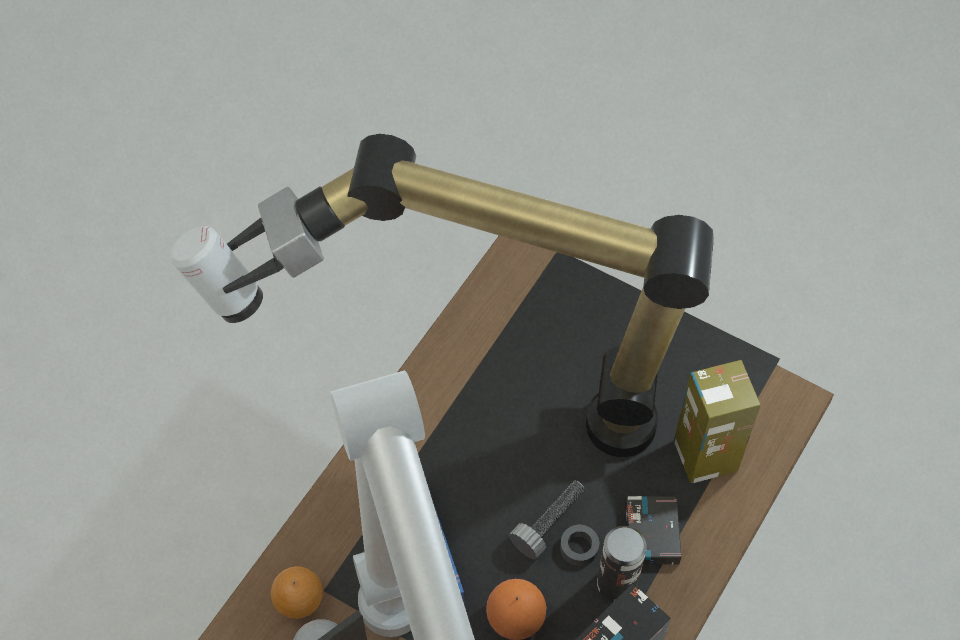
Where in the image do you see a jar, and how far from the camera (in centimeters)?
(215, 273), 187.4 centimeters

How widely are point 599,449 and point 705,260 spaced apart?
0.45 m

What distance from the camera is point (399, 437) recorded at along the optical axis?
4.386ft

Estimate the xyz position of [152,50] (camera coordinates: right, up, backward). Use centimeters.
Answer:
(-78.9, 64.9, -364.1)

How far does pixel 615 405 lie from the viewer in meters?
1.97

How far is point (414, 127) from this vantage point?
3522mm

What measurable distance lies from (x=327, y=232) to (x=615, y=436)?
1.612ft

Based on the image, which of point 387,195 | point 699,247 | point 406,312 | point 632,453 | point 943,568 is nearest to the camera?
point 699,247

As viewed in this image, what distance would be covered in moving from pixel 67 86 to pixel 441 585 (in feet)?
8.53

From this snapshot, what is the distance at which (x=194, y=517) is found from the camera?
301.5cm

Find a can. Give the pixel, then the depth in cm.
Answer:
(620, 561), 186.0 cm

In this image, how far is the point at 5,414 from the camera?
313.3 cm

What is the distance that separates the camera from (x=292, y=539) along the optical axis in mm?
2018

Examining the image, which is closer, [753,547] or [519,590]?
[519,590]

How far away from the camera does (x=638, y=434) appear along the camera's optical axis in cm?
206.0

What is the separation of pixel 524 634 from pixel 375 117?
6.145 feet

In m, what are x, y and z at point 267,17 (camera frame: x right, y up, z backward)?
(-0.519, 0.739, -3.696)

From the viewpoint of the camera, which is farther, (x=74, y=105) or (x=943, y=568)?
(x=74, y=105)

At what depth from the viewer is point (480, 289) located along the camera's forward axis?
7.289 feet
